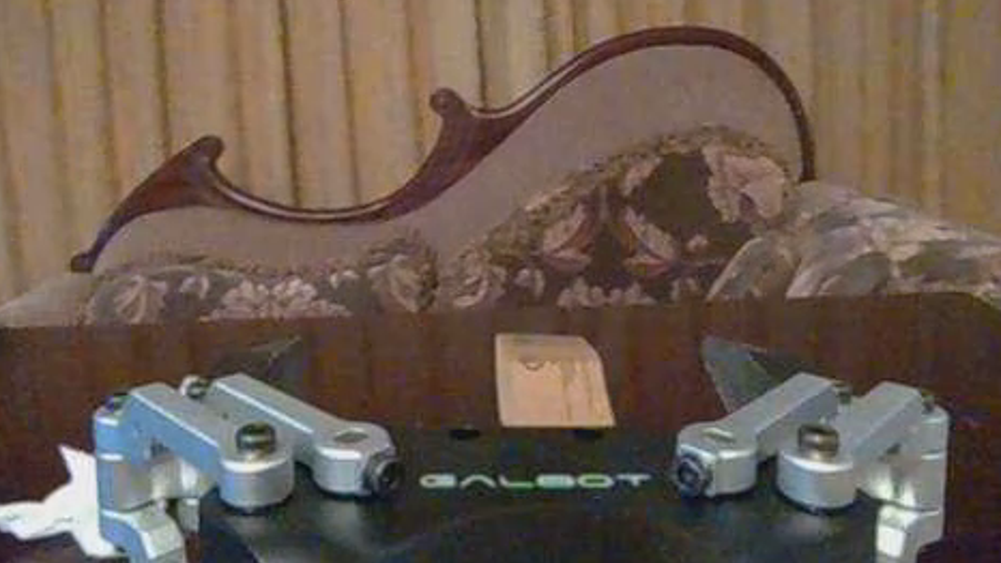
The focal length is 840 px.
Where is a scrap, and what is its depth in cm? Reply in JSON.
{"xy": [555, 381], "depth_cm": 47.8}
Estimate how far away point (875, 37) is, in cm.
236.6
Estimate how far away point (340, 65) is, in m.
2.427
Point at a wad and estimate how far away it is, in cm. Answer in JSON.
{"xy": [50, 508], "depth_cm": 41.6}
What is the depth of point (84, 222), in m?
2.524
